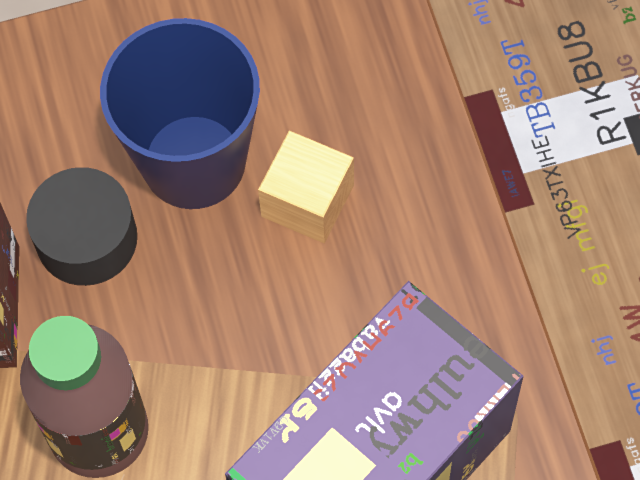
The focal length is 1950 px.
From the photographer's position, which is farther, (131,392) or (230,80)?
(230,80)

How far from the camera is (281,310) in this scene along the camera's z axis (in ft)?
3.213

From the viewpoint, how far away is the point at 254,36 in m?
1.039

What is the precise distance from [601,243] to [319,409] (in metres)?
1.082

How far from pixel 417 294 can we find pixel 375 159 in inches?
5.55

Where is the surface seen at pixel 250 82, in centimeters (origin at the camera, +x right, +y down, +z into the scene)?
(-3.4, -7.6, 94.4)

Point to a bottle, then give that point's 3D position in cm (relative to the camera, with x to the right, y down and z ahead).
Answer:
(84, 397), at (-10.4, 7.0, 85.9)

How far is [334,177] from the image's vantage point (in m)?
0.968

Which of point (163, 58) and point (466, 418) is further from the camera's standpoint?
point (163, 58)

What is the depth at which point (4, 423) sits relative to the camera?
37.76 inches

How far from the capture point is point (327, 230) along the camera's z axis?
0.985m

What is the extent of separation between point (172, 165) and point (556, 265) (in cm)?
102.3

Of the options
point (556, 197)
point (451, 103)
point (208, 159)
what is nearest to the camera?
point (208, 159)

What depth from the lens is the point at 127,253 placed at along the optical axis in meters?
0.982

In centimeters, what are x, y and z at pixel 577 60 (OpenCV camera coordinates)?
(26.3, -18.3, 198.8)

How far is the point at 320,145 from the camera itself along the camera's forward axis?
0.974 metres

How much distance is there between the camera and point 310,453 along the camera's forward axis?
2.820ft

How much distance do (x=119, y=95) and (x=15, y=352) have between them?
0.138m

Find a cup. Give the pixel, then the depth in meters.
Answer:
(183, 108), 1.010 meters
